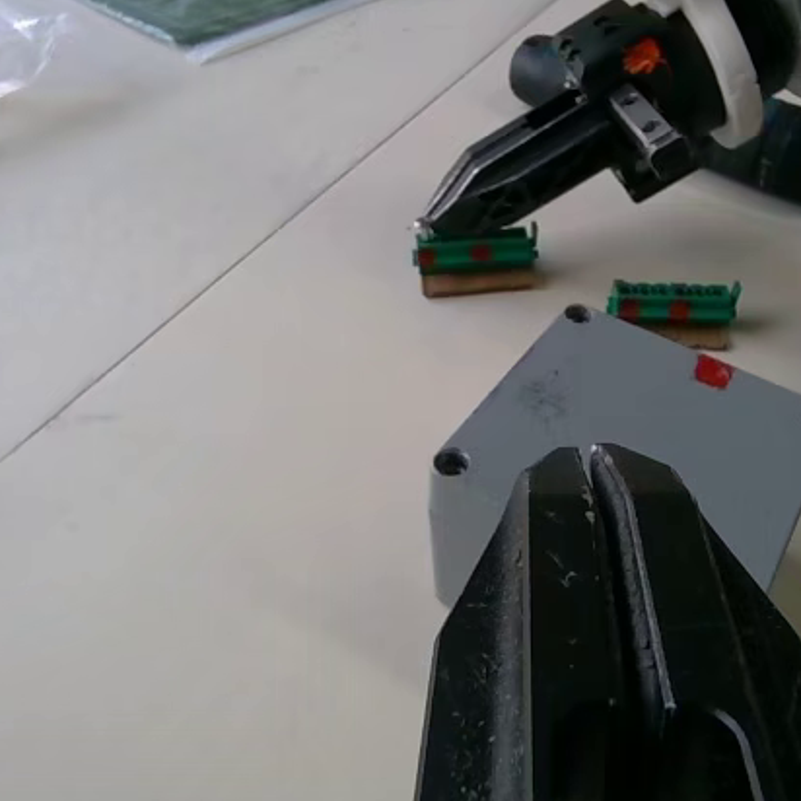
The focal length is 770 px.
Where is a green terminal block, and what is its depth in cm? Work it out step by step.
Position in the image: (496, 261)
Opposite edges: (417, 267), (537, 256)
Apparent span = sqrt((537 - 417)**2 + (267 - 256)**2) = 121 px
Physical span ~ 4.6 cm
Depth = focal length * physical span / apparent span = 770 * 4.6 / 121 = 29.3 cm
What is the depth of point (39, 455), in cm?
23.3
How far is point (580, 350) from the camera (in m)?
0.201
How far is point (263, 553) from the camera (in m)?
0.217
